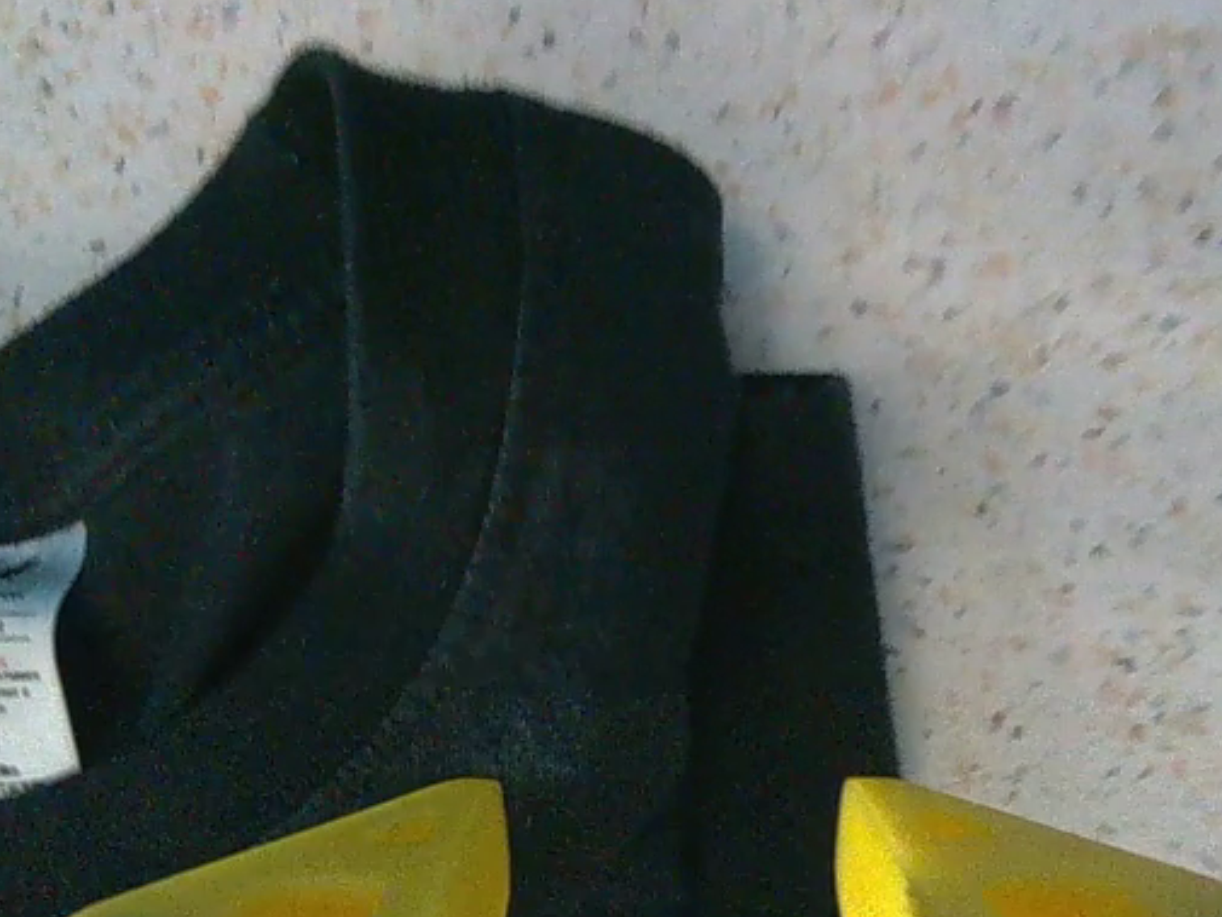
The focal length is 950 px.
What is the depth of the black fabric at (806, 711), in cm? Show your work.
True span ≈ 2.7 cm
Edge pixels: (692, 710), (888, 713)
Apparent span = √((888 − 692)² + (713 − 710)²) = 196 px
Depth = focal length × true span / apparent span = 950 × 2.7 / 196 = 13.1 cm
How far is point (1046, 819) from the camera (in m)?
0.138
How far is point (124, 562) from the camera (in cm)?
13.7
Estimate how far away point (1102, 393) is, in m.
0.133
